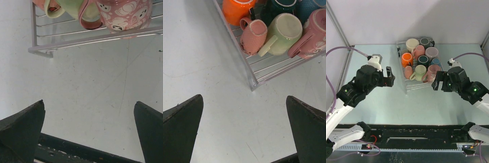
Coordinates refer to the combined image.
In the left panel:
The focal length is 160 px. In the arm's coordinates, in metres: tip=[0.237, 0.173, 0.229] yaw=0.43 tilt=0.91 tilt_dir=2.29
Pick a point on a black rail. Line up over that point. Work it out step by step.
Black rail: pixel (88, 148)
Going straight down, the gripper lands at: (123, 91)
Gap right in the picture ≈ -0.088 m
Gap up in the picture ≈ -0.149 m
Picture right, in the arm's axes = (cos(yaw), sin(yaw)) = (cos(0.43), sin(0.43)) = (0.909, 0.417)
Picture up, in the arm's axes = (-sin(yaw), cos(yaw)) = (-0.417, 0.909)
Move = gap right * picture right + gap up * picture up = -0.088 * (0.909, 0.417) + (-0.149) * (-0.417, 0.909) = (-0.018, -0.172) m
New position = tip + move = (0.237, 0.173) + (-0.018, -0.172) = (0.219, 0.001) m
Length of the move = sqrt((-0.018)^2 + (-0.172)^2) = 0.173 m
Lined up before the move (within 0.02 m)? 0.173 >= 0.02, so no
